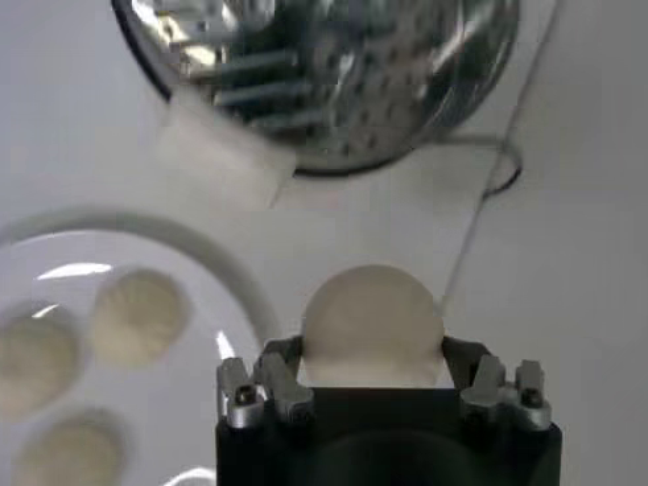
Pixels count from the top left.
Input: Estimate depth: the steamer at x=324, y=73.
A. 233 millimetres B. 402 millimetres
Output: B
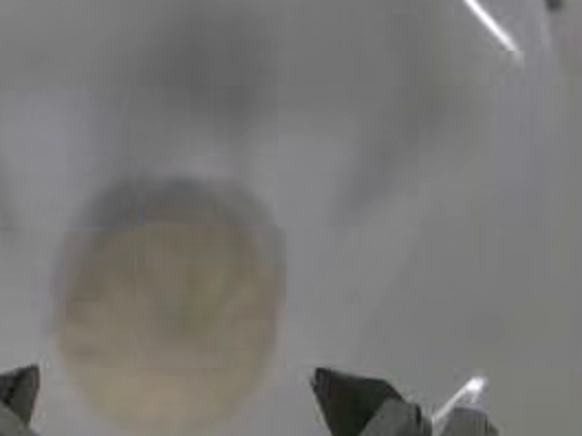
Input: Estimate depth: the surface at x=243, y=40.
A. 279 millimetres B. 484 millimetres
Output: A
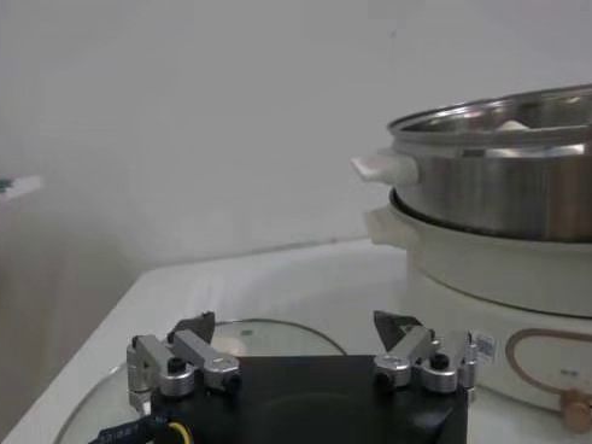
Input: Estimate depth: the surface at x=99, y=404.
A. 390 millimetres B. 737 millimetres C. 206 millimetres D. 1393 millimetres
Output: A
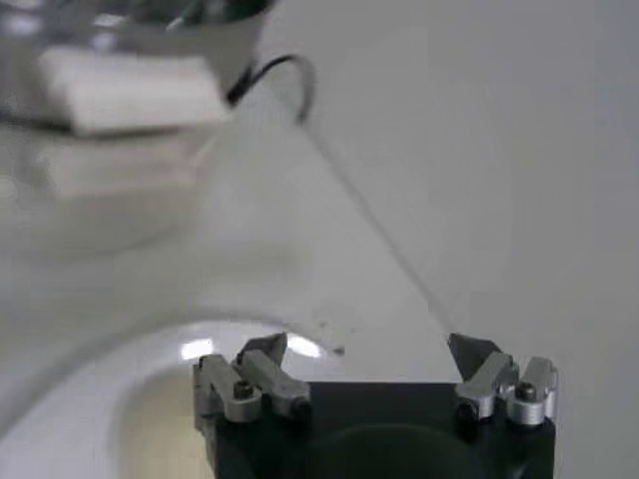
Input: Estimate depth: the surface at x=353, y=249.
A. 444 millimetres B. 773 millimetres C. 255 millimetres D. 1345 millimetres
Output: A
